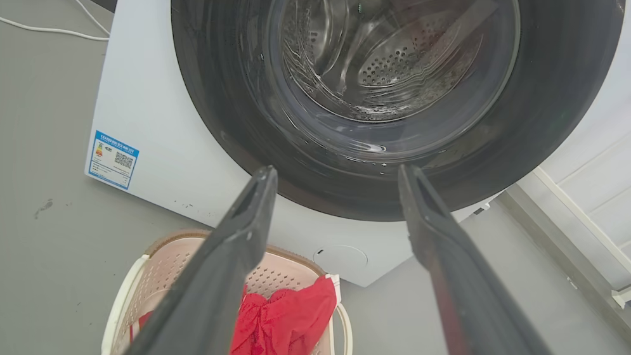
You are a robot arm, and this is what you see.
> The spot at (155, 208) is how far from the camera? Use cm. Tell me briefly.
The distance between the lens and the spot at (155, 208) is 63.2 cm.
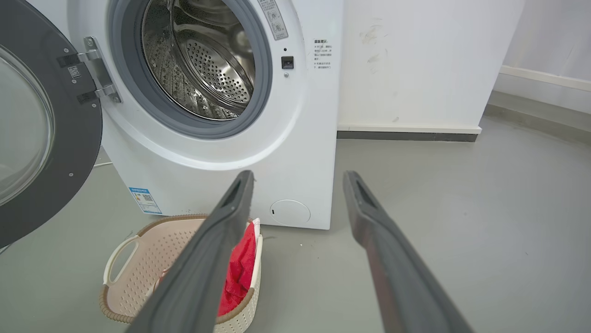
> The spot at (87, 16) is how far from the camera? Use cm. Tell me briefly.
The distance between the lens and the spot at (87, 16) is 42.9 cm.
